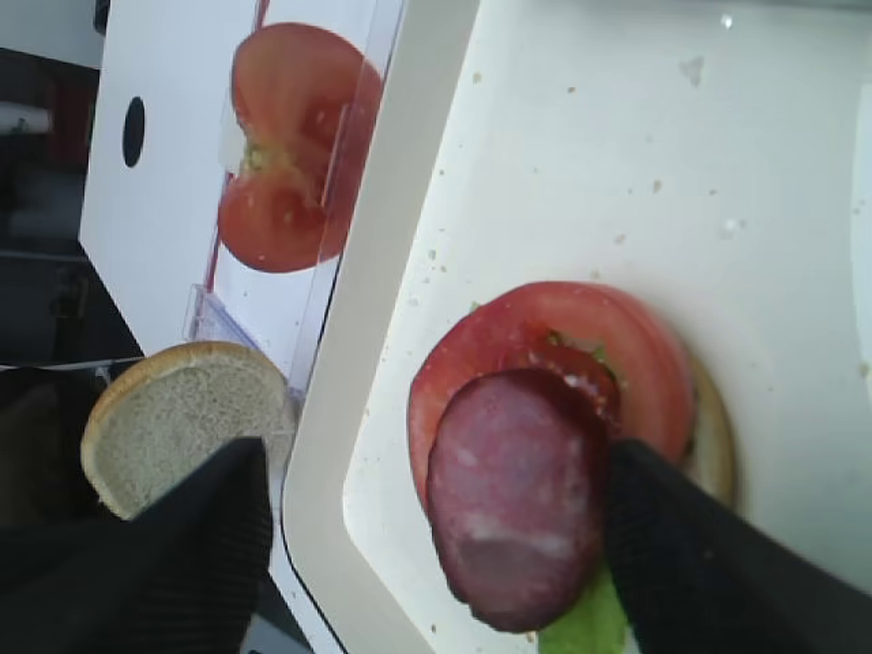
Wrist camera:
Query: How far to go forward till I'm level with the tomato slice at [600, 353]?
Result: Around 4.4 cm
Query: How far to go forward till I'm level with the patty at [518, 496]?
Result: Around 2.2 cm
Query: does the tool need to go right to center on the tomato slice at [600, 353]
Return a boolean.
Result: True
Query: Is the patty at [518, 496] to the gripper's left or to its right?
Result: Right
